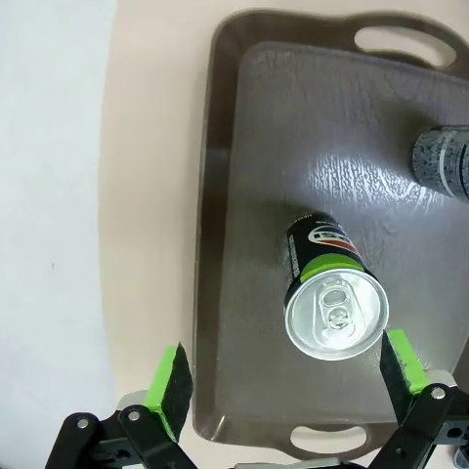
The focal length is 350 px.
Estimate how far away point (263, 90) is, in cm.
23.9
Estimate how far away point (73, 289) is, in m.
0.298
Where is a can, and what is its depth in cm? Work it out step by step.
Position in the image: (335, 302)
Edge pixels: (289, 286), (381, 286)
Size in the image = 381 - 289 = 92 px
True size: about 4.5 cm
Distance = focal length * true size / size in the image = 350 * 4.5 / 92 = 17.1 cm
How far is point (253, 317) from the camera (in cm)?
30.2
